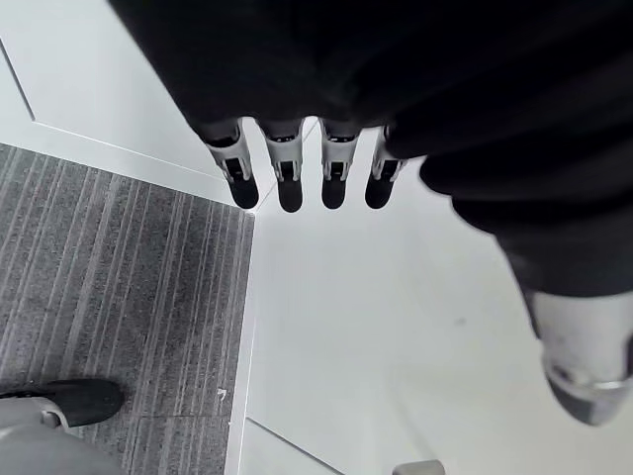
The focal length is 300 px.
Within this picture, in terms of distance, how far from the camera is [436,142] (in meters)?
0.069

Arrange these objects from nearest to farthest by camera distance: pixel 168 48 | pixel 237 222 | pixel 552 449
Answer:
pixel 168 48 < pixel 552 449 < pixel 237 222

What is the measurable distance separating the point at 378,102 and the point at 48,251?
0.656m

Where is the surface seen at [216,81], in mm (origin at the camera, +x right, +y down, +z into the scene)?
(-25, -37, 69)

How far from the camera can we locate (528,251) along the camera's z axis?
0.073 metres

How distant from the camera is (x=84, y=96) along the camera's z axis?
1.322 feet

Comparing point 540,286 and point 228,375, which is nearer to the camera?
point 540,286

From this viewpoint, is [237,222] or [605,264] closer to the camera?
[605,264]

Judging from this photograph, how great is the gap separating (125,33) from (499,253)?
401 millimetres

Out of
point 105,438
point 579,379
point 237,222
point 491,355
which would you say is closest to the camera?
point 579,379

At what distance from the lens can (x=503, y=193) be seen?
0.068 m

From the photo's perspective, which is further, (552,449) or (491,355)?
(491,355)

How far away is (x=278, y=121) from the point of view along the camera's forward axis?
82 mm

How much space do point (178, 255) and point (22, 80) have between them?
34.1 cm

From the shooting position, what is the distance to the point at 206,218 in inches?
25.46

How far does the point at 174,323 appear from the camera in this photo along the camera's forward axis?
0.567 meters

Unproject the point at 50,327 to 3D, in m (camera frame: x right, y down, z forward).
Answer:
(-0.449, 0.140, 0.482)

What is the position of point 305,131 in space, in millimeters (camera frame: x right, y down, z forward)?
(-30, -165, 445)

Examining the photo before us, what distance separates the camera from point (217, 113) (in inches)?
3.14

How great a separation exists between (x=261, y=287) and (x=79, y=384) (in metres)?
0.320

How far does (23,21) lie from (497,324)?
0.512 meters

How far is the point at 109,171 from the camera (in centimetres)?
57.9

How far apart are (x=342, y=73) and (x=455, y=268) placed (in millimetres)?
137
